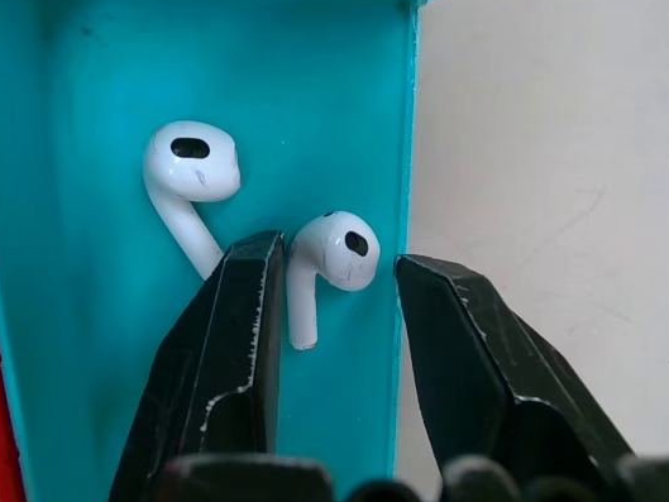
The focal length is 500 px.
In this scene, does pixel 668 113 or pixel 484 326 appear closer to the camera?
pixel 484 326

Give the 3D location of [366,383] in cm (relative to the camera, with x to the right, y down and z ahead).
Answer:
(0.7, 3.0, 11.4)

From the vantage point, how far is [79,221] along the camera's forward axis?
90mm

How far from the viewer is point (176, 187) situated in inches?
3.40

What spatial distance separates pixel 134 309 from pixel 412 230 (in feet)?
0.198

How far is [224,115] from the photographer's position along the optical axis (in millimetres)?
92

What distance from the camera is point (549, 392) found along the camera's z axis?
6.3cm

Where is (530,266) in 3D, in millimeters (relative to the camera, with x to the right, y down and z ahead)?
(46, 4, 122)

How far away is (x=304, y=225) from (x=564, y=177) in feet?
0.203

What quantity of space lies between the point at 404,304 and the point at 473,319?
0.94 inches

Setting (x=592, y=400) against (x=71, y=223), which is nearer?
(x=592, y=400)

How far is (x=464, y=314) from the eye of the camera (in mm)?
72

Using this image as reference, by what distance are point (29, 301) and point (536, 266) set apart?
10.6 centimetres

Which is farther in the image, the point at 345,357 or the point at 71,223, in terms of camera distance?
the point at 345,357

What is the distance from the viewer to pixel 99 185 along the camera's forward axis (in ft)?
0.295

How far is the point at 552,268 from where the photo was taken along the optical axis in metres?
0.124

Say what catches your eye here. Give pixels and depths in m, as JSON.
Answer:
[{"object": "blue tray", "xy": [84, 58], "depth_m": 0.083}]

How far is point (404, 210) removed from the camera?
0.348 feet
